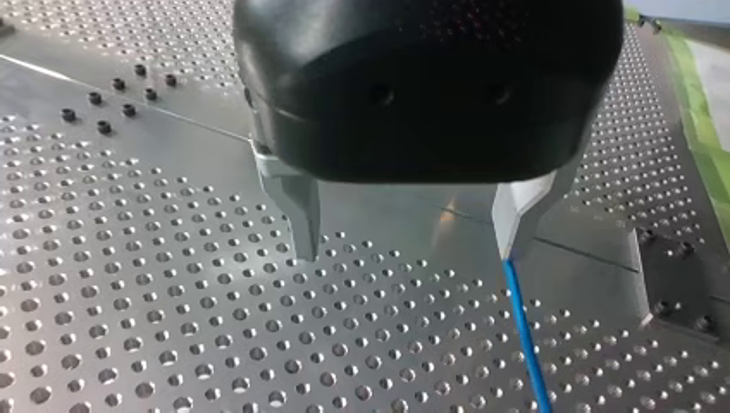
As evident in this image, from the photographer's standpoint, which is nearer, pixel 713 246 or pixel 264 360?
pixel 264 360

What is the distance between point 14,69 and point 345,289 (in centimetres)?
34.2

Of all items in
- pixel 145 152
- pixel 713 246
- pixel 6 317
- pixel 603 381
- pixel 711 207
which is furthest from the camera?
pixel 711 207

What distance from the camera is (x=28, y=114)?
39.3cm

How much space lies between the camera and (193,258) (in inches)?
12.64

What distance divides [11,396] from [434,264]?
247mm

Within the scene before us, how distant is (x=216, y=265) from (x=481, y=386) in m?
0.174

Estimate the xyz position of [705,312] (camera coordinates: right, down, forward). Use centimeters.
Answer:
(23.8, 6.4, 37.3)

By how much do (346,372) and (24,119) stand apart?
0.307m

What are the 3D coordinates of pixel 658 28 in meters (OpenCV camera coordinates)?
(0.494, -0.334, 0.901)

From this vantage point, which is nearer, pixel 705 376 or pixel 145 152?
pixel 705 376

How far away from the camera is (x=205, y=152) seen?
1.319 feet

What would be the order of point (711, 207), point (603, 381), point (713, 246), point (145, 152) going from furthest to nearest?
1. point (711, 207)
2. point (713, 246)
3. point (145, 152)
4. point (603, 381)

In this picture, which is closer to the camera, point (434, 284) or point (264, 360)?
point (264, 360)

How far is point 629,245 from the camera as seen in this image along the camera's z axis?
422 millimetres

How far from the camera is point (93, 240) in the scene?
12.48 inches

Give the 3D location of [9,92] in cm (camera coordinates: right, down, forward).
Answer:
(-28.3, -10.2, 40.9)

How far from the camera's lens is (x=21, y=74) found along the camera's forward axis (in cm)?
42.9

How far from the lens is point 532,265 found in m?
0.379

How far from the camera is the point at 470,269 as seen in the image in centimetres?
36.3

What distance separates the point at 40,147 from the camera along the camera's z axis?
0.369 meters

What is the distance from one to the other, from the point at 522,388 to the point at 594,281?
0.122 meters

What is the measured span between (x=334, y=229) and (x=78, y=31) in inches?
13.45
